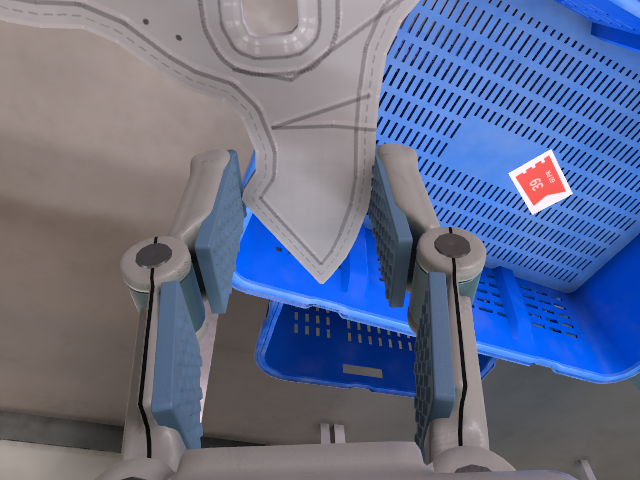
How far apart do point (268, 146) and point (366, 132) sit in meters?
0.028

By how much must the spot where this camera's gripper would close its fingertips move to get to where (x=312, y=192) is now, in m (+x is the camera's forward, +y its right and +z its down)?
(0.006, 0.002, -0.005)

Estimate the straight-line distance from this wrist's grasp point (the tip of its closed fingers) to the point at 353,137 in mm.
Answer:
24

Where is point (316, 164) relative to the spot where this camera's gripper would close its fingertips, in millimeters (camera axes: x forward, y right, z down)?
(1, 3, -13)

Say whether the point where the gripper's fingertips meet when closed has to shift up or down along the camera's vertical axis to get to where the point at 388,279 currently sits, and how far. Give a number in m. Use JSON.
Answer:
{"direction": "down", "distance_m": 0.020}

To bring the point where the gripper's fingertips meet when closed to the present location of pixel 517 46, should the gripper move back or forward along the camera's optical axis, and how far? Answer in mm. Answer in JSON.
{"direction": "forward", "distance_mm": 408}

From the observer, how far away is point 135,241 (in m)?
1.235

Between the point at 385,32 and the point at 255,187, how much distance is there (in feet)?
0.188

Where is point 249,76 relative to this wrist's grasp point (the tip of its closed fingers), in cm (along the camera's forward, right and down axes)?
(-1.4, -1.4, -3.3)

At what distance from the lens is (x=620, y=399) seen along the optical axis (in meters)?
1.874

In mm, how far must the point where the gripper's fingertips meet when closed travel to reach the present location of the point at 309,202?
9

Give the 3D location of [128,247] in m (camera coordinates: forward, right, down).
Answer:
(1.248, -0.513, 0.020)

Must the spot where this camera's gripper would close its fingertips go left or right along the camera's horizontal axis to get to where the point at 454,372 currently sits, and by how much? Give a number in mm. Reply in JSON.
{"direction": "right", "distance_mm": 27}

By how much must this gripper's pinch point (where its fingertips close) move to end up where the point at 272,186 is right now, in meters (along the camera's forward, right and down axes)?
(0.006, -0.010, -0.007)

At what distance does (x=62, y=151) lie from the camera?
1055 millimetres

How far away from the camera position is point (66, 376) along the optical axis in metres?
1.615

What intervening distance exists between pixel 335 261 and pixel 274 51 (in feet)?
0.230

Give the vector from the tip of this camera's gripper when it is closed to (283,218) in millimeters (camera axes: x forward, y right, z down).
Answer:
(13, -7, 3)

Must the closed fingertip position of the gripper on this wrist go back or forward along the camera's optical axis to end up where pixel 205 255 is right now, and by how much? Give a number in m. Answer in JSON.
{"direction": "back", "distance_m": 0.029}

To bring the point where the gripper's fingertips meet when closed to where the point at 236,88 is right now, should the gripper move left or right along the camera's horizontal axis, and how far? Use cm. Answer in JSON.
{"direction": "left", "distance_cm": 1.8}
